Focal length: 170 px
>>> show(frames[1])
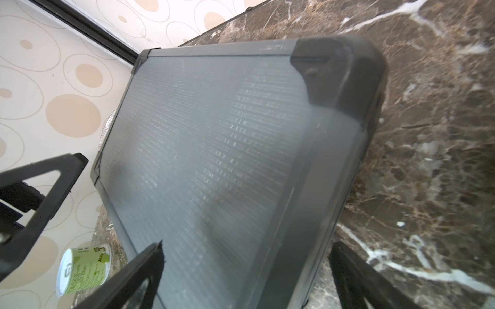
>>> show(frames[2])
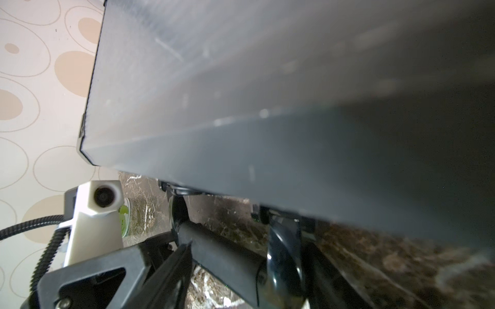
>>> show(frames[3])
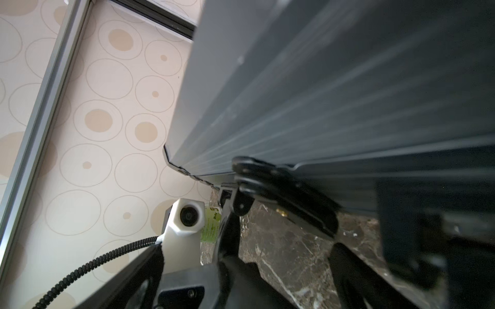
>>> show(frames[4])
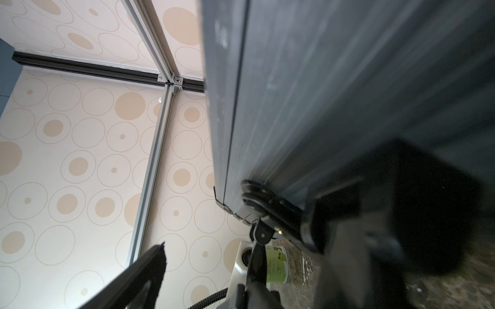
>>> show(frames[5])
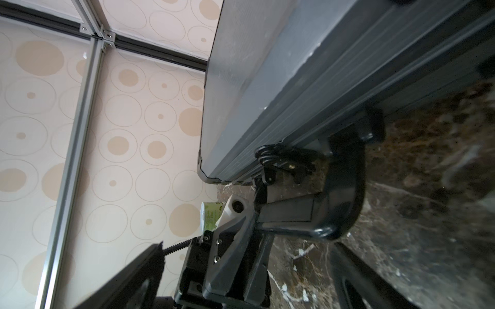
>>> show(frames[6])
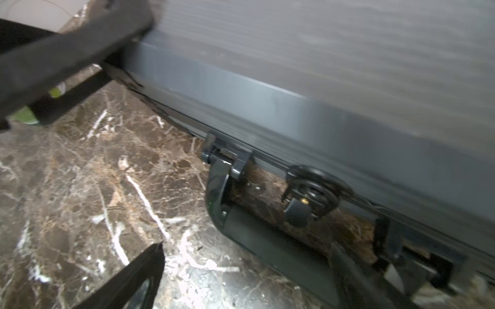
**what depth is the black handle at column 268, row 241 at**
121 millimeters

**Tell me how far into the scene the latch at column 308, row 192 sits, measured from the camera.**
91 millimeters

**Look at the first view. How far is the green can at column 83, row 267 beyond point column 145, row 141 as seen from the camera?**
142 millimeters

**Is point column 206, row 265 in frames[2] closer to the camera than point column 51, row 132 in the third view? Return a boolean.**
True

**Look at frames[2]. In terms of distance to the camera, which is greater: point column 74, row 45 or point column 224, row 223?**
Point column 74, row 45

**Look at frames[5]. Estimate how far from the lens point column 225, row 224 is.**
206 millimeters

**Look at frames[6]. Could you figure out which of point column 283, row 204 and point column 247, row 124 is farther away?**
Point column 283, row 204

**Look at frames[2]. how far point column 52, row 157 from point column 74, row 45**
264 millimeters

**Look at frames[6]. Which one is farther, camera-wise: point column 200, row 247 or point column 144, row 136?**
Point column 144, row 136

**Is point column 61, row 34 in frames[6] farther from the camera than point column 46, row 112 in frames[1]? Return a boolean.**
False

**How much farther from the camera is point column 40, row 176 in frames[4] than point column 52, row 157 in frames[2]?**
148 millimeters

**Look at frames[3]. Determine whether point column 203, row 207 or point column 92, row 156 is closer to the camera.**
Point column 203, row 207

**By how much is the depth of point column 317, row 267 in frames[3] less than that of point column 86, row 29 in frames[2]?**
282 millimeters

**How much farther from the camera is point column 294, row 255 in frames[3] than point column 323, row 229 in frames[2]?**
85 millimeters

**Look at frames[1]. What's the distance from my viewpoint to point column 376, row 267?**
137 millimeters

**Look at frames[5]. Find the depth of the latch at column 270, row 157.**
133 millimeters

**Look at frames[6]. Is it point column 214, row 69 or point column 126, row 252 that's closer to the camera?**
Point column 214, row 69

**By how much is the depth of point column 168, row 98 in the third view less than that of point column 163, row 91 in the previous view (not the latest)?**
99 millimeters

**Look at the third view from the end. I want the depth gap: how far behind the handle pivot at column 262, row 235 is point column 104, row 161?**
446 millimeters

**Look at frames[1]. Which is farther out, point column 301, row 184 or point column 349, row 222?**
Point column 349, row 222

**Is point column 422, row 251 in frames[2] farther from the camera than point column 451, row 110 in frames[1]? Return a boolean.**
False

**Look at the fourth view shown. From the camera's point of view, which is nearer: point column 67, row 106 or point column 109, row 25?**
Point column 109, row 25

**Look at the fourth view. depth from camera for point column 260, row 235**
140 millimeters

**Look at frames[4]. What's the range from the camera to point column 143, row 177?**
590 millimeters

